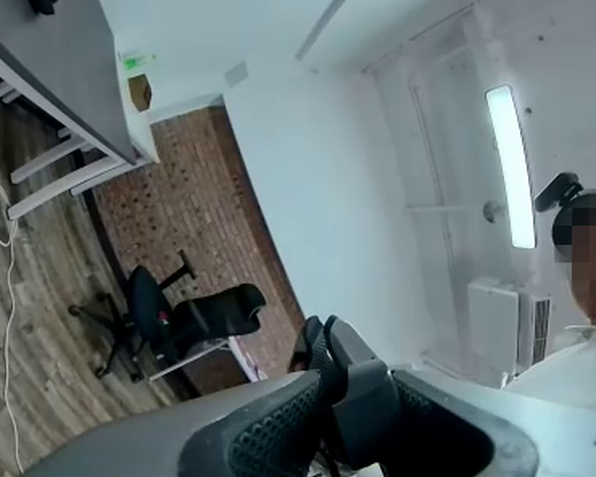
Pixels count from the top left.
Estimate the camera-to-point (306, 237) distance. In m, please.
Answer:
Looks like 2.28 metres.
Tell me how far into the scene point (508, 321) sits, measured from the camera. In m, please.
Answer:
It's 1.64 metres away.
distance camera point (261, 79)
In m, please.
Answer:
1.99 metres.
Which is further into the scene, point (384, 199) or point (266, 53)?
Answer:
Probably point (384, 199).
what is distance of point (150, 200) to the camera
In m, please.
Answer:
I'd estimate 1.99 metres.
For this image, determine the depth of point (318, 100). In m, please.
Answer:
Around 2.17 metres.
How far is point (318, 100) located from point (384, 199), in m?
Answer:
That's roughly 1.19 metres.
